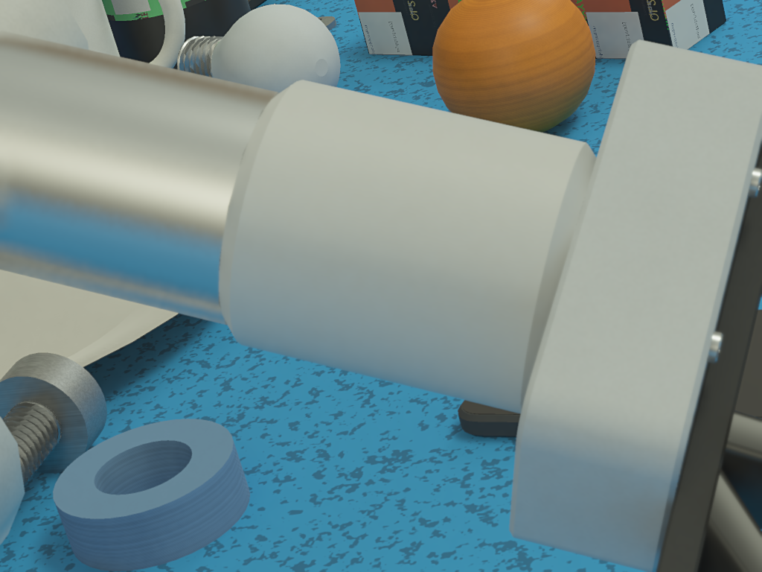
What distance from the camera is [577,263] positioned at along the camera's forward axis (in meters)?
0.332

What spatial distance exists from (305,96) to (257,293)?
0.035 metres

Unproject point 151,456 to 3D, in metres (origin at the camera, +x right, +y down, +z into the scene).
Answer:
(-0.074, 0.055, 0.667)

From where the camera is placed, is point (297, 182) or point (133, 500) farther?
point (133, 500)

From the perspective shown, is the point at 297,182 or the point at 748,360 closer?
the point at 297,182

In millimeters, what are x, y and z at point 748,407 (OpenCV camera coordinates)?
(108, 35, 609)

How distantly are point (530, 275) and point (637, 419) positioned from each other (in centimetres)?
3.2

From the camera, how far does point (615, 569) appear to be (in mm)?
564

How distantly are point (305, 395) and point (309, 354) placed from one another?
358 mm

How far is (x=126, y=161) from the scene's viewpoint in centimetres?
34.9

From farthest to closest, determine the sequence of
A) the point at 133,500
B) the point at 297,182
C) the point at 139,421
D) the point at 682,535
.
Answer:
the point at 139,421 → the point at 133,500 → the point at 297,182 → the point at 682,535

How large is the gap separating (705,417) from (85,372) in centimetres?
40.2

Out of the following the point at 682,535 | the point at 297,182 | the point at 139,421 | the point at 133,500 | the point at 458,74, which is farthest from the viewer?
the point at 458,74

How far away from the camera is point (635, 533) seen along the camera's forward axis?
13.11 inches

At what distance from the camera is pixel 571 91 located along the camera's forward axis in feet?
2.810

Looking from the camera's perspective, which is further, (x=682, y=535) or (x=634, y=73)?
(x=634, y=73)

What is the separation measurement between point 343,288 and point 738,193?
6.6 cm

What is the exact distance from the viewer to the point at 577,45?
2.801 feet

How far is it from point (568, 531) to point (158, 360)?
446 mm

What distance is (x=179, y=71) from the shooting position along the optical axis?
36.2 cm

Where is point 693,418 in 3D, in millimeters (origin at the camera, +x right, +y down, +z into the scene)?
(50, 21, 330)

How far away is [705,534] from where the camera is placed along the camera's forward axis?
0.319m

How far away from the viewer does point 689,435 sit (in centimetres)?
32.9
